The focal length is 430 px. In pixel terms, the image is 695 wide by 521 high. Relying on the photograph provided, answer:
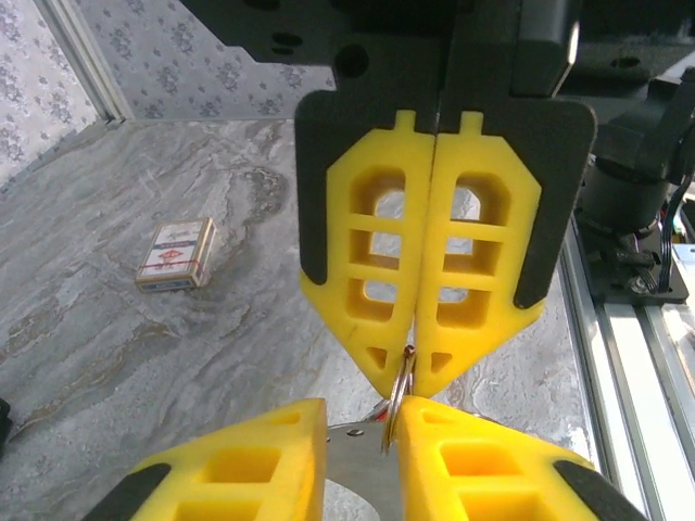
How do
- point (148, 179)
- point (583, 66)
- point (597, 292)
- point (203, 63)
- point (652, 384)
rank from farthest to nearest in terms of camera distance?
point (203, 63), point (148, 179), point (597, 292), point (652, 384), point (583, 66)

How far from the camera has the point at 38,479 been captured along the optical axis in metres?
0.30

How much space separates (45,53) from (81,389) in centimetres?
60.4

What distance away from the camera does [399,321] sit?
0.09 metres

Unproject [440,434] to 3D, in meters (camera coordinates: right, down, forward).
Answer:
(0.015, 0.030, 0.072)

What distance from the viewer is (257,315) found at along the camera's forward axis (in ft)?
1.24

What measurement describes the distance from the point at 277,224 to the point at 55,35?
21.89 inches

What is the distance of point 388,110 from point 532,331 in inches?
11.90

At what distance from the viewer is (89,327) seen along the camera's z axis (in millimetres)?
392

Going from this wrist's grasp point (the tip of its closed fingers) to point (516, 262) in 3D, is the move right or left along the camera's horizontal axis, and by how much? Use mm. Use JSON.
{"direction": "right", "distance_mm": 31}

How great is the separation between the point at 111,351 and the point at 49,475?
0.336 feet

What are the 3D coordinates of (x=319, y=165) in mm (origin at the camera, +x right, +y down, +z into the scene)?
(-6, -18, 82)

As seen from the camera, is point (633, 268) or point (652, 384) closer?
point (652, 384)

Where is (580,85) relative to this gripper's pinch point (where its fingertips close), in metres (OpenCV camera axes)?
(0.057, -0.080, 0.014)

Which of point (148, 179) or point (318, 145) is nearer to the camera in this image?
point (318, 145)

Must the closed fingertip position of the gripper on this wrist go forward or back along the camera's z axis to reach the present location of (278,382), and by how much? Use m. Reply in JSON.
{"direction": "forward", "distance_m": 0.236}

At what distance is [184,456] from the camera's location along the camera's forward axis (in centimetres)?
6.7

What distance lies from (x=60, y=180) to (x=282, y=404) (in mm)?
504

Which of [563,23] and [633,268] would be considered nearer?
[563,23]

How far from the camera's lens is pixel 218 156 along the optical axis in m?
0.59

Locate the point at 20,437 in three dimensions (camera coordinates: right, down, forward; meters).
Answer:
(-0.253, 0.134, 0.320)

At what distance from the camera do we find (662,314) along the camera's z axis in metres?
0.33

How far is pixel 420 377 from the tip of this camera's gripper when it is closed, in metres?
0.02

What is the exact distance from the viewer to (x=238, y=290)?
0.40 meters

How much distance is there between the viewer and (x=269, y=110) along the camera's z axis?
74.6cm

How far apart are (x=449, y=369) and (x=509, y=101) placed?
5.7 centimetres

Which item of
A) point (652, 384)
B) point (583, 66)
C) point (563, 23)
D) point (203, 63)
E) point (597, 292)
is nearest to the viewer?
point (563, 23)
